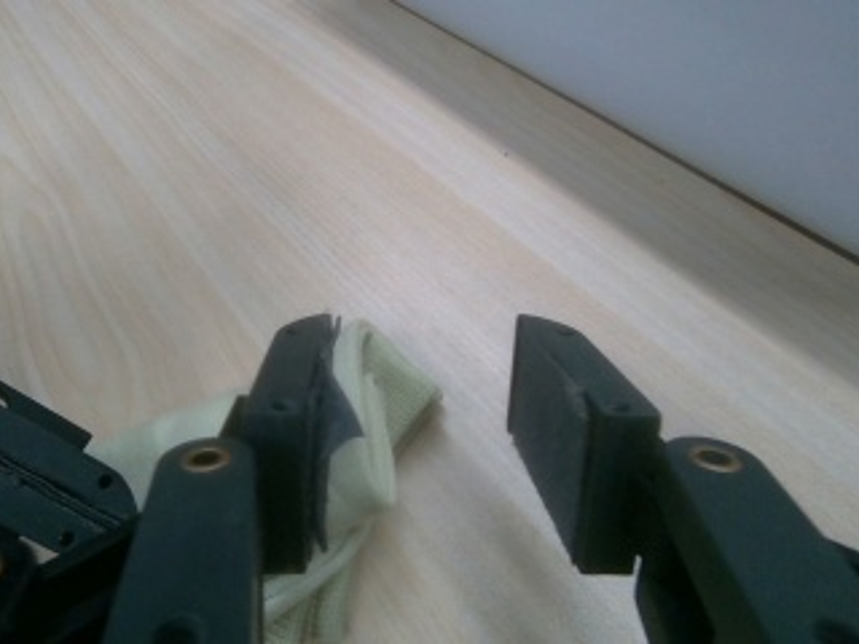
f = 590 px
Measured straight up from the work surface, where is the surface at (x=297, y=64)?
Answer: 0.000 metres
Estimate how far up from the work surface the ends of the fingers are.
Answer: 0.042 metres
